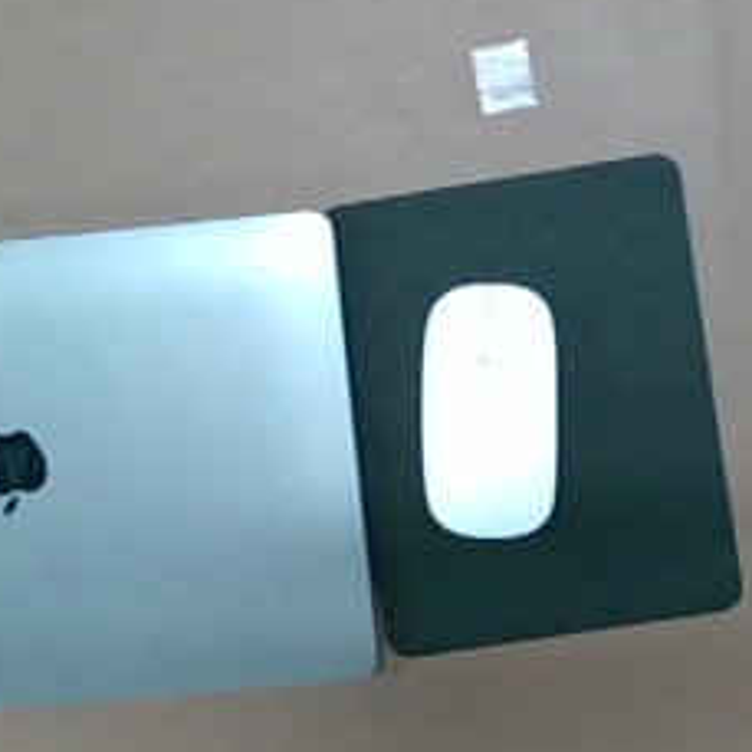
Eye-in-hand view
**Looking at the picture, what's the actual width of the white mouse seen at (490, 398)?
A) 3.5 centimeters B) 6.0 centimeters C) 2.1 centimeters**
B)

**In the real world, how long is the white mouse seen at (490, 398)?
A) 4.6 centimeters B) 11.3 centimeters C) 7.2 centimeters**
B)

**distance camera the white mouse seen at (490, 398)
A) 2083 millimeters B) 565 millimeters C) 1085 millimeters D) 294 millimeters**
B)

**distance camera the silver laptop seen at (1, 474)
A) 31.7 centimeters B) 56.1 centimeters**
B)

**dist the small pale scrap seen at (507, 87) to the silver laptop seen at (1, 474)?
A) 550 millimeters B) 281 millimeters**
B)

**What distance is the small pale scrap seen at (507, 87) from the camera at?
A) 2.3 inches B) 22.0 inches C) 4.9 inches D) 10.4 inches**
B)

